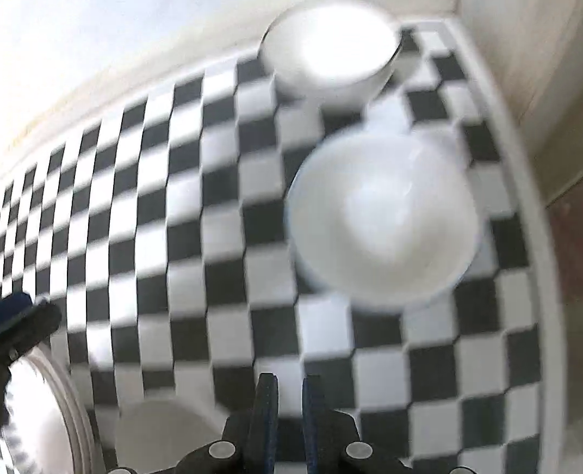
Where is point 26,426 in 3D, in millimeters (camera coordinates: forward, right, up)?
(258, -319, -206)

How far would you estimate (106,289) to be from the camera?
281 mm

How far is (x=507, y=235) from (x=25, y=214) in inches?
20.85

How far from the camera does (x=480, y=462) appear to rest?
0.563 ft

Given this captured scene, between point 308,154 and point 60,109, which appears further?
point 60,109

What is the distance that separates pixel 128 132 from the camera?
32.1 cm

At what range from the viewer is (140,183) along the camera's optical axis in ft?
0.979

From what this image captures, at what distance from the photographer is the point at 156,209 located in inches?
11.24

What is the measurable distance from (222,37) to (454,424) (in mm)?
404

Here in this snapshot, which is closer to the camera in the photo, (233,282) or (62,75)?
(233,282)

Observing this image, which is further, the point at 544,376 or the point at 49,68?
the point at 49,68

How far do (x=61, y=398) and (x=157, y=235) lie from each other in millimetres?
185

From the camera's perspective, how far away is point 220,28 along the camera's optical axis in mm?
299

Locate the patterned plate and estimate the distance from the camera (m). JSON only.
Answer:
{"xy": [40, 435], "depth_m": 0.252}

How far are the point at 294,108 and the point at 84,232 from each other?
241mm

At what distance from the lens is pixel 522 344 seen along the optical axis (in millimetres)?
187

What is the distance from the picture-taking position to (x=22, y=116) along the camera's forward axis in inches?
13.25

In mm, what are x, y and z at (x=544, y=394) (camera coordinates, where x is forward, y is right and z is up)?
(172, 185, -102)
